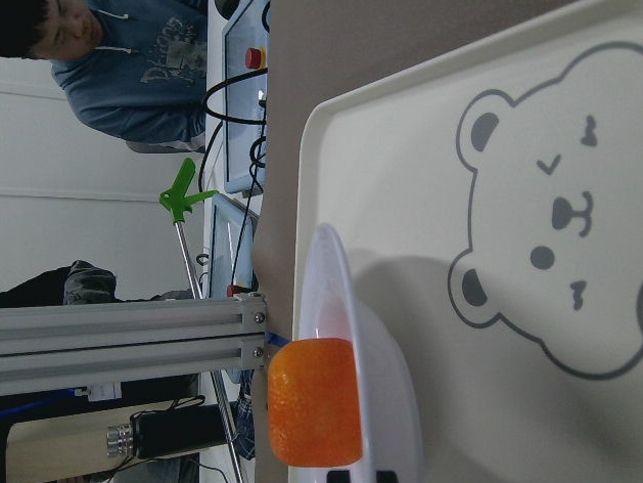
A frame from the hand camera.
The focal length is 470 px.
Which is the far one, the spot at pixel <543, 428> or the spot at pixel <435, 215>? The spot at pixel <435, 215>.
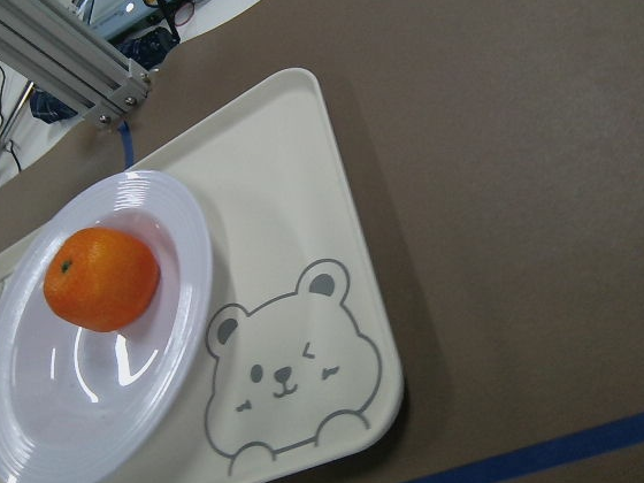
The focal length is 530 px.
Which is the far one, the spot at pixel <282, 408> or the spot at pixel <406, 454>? The spot at pixel <282, 408>.
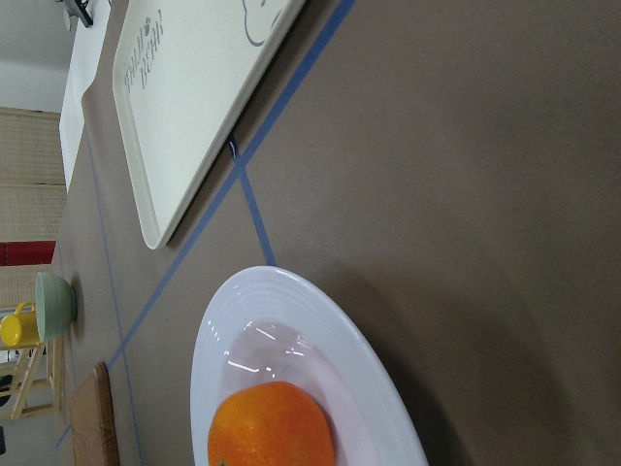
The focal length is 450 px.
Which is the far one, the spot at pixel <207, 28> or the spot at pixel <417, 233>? The spot at pixel <207, 28>.
